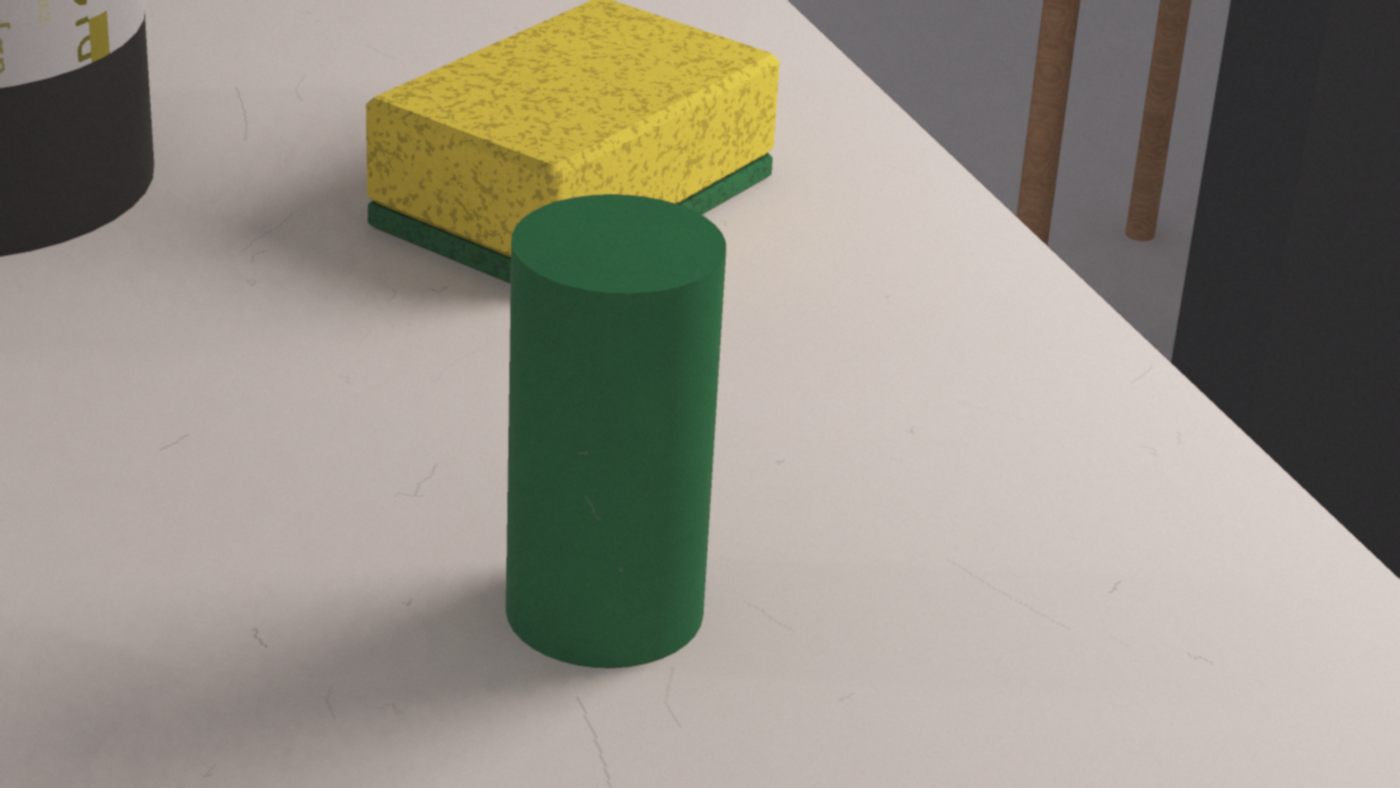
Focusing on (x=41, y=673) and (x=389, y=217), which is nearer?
(x=41, y=673)

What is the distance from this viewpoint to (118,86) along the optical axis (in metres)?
0.577

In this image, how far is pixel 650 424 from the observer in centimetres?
42.8

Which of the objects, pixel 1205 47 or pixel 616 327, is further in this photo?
pixel 1205 47

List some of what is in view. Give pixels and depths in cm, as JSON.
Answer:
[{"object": "cylinder", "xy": [611, 426], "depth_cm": 42.7}]

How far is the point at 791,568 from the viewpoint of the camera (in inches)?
18.96

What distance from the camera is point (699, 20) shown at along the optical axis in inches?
27.86

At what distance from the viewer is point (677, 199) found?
0.593 meters

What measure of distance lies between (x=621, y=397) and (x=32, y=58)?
19.6 centimetres

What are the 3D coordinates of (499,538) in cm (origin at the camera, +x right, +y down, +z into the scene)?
(-3.8, 2.7, 48.5)

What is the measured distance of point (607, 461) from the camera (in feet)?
1.412

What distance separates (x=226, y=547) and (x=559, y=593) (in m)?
0.071

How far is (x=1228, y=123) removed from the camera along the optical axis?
64.68 inches

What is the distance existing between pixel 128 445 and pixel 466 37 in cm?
21.6

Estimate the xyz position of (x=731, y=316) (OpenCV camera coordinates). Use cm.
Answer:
(0.7, -1.7, 56.4)

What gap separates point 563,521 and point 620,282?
46mm

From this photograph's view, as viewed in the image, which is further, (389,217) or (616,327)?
(389,217)

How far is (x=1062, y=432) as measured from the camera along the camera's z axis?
529 millimetres
